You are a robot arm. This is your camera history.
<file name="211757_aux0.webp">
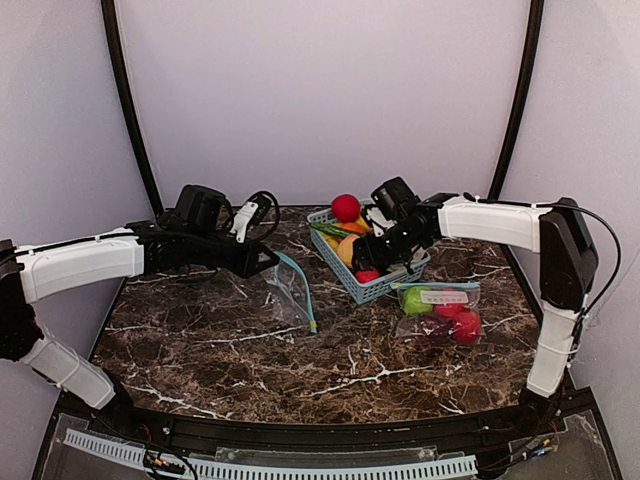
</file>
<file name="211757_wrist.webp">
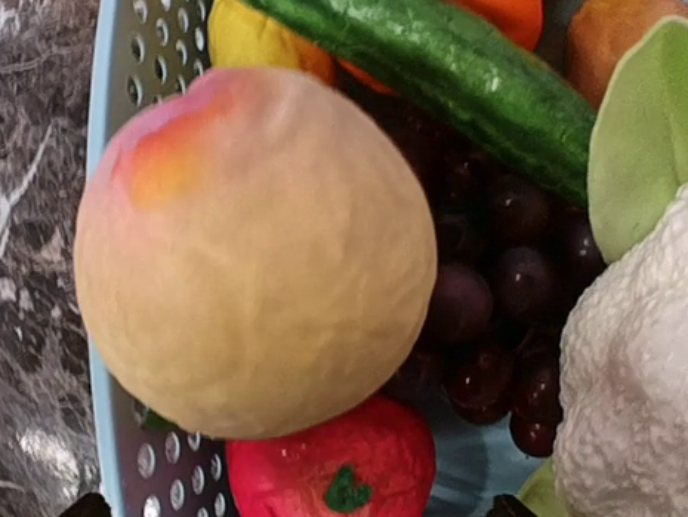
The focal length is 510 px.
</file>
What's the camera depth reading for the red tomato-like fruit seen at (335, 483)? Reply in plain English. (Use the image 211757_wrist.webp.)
It's roughly 115 mm from the lens.

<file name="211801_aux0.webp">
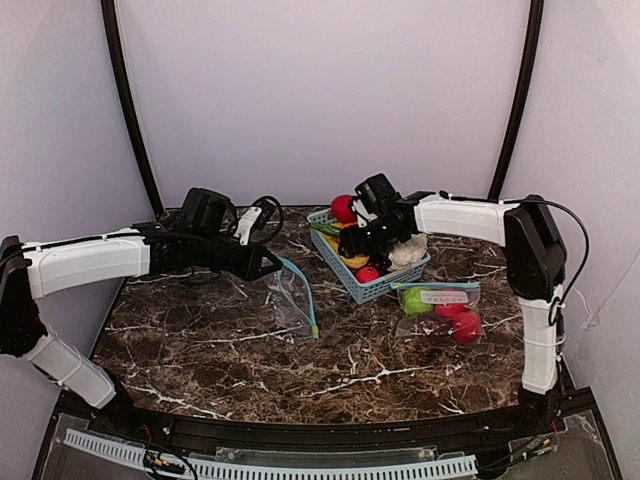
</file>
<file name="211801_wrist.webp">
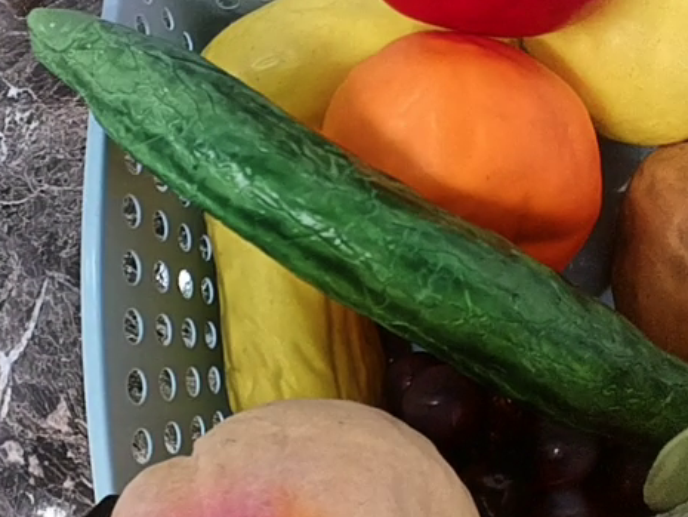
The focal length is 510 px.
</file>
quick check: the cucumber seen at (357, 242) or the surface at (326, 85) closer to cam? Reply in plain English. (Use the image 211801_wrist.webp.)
The closer one is the cucumber seen at (357, 242).

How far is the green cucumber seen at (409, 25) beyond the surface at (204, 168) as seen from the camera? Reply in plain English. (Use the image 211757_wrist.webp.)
It's 38 mm farther away.

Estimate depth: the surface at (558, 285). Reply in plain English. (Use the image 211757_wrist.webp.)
Maybe 130 mm.

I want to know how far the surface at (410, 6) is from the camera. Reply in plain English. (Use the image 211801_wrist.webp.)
Somewhere near 108 mm.

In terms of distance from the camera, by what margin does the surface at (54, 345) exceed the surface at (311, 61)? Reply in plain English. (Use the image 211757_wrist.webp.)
by 44 mm

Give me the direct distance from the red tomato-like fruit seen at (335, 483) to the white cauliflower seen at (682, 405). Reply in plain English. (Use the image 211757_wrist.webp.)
They're about 80 mm apart.

